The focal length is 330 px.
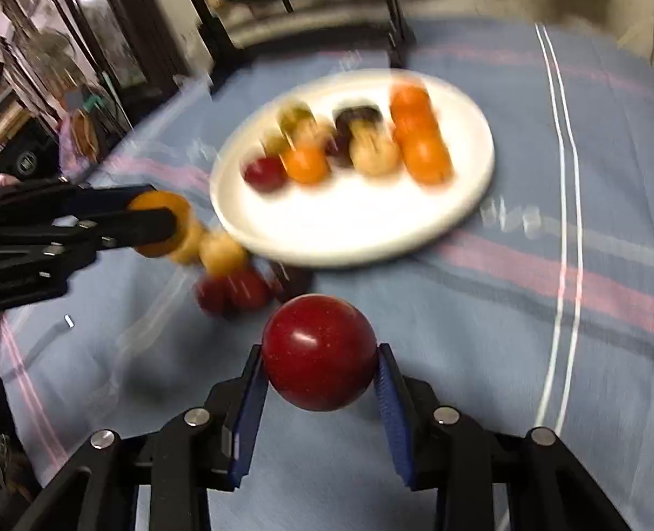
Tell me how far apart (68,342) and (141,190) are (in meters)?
0.254

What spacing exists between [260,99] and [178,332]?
14.16 inches

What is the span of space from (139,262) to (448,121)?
34.7cm

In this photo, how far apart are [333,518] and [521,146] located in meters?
0.324

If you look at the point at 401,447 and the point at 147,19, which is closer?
the point at 401,447

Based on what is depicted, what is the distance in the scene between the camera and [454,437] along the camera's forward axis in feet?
0.217

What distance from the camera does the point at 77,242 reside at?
10.7cm

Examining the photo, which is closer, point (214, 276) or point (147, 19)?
point (214, 276)

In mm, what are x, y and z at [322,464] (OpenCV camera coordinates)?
(-2, 116, 168)

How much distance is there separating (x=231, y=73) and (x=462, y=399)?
0.646m

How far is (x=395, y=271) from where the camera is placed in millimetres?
228

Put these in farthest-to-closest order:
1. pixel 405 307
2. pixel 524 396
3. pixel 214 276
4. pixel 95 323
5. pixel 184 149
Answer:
pixel 184 149
pixel 95 323
pixel 214 276
pixel 405 307
pixel 524 396

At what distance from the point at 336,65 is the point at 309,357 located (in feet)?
1.628

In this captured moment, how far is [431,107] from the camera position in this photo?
0.279 metres

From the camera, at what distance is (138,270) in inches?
12.24

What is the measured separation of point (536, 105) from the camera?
27.3 centimetres

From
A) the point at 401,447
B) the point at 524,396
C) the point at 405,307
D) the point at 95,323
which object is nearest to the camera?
the point at 401,447

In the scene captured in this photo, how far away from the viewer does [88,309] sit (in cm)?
30.5

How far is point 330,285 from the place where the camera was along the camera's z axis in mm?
237

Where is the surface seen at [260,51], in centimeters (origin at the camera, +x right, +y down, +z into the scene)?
(-12.0, -39.3, 50.8)

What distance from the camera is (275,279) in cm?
23.5

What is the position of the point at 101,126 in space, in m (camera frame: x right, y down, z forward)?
(-1.384, -0.867, 1.572)

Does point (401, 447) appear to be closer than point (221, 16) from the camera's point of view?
Yes
